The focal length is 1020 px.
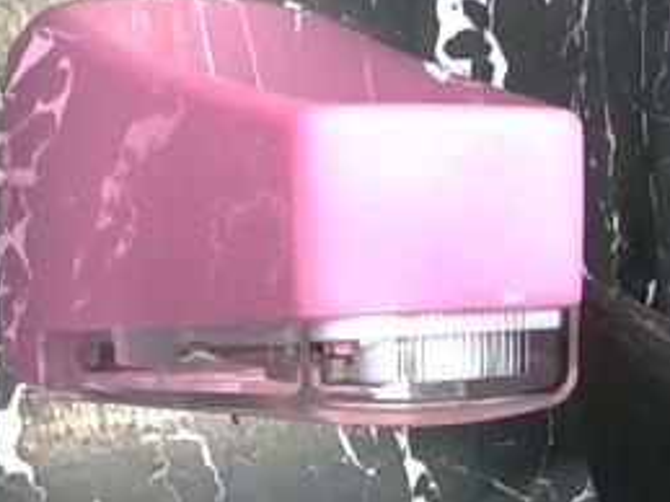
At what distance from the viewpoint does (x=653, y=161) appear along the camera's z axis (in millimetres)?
366

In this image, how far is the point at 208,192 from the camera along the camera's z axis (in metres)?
0.14

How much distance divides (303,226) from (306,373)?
1.8cm

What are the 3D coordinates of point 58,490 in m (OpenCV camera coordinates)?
(-0.082, 0.071, 0.301)

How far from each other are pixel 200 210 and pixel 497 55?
223 mm

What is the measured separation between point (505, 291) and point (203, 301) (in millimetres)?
42

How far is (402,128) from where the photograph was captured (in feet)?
0.38

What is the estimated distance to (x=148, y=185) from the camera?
0.513 feet

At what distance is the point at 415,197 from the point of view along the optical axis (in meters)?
0.12

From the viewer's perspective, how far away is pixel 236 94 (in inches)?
5.22

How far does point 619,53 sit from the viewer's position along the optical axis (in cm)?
35.8

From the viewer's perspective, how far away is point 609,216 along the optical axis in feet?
1.19

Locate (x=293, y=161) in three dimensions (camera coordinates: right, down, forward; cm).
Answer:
(-0.5, -1.1, 11.8)

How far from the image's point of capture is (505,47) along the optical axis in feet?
1.12

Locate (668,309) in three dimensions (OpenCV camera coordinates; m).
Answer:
(0.119, 0.020, 0.372)

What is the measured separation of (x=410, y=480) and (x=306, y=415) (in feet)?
0.73
